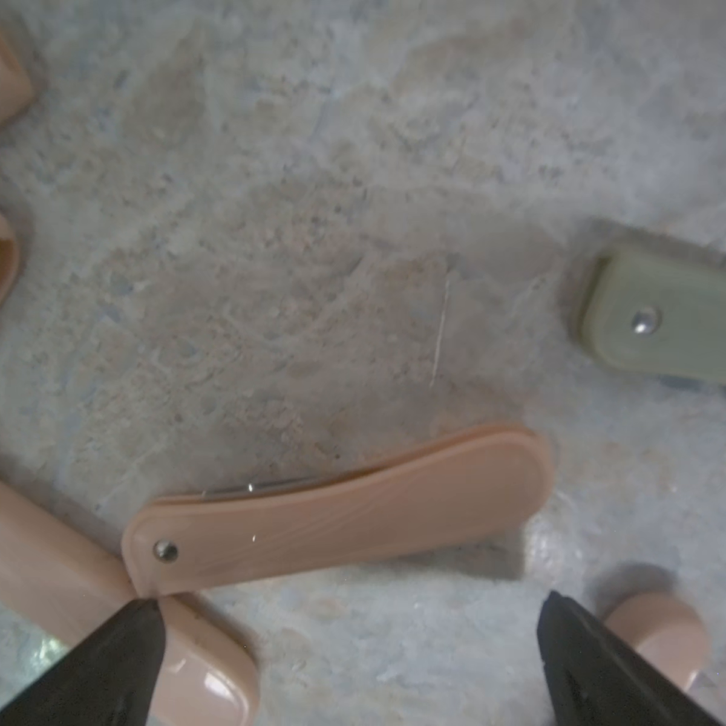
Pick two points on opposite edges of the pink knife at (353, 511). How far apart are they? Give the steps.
True span ≈ 10.1 cm
Endpoints: (124, 563), (552, 466)
Apparent span = sqrt((552 - 124)^2 + (563 - 466)^2) = 439 px
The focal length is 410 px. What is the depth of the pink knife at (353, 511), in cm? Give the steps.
Depth = focal length * true span / apparent span = 410 * 10.1 / 439 = 9.4 cm
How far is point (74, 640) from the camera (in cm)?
10.1
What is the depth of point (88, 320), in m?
0.086
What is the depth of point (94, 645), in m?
0.076
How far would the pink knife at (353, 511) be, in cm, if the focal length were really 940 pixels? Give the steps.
Depth = focal length * true span / apparent span = 940 * 10.1 / 439 = 21.6 cm
